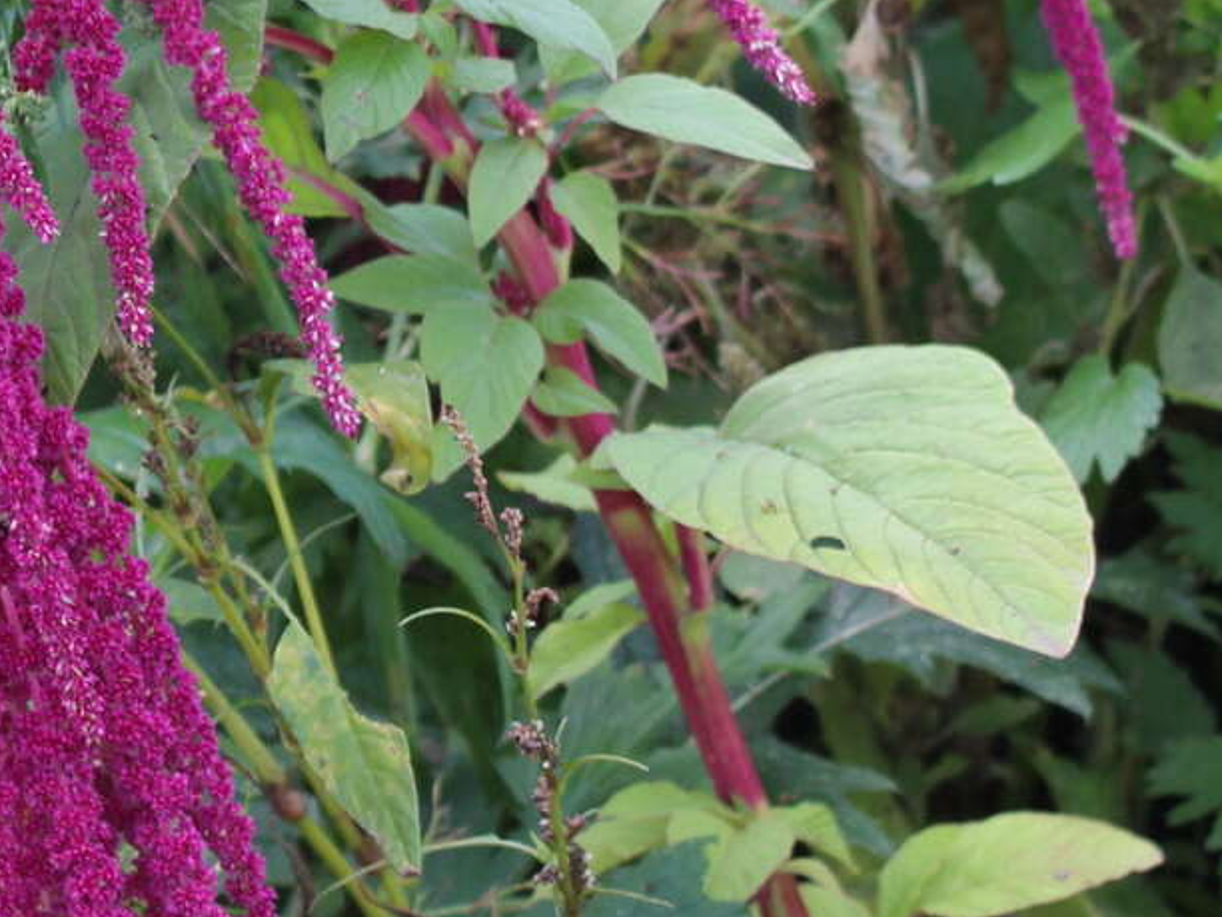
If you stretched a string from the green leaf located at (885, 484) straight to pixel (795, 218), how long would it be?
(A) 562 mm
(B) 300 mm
(B)
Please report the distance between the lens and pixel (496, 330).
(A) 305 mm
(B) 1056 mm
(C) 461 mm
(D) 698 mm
(B)
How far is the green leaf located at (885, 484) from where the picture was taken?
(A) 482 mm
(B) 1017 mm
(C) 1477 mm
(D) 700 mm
(B)
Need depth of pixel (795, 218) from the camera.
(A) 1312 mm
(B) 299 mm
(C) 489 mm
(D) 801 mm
(A)
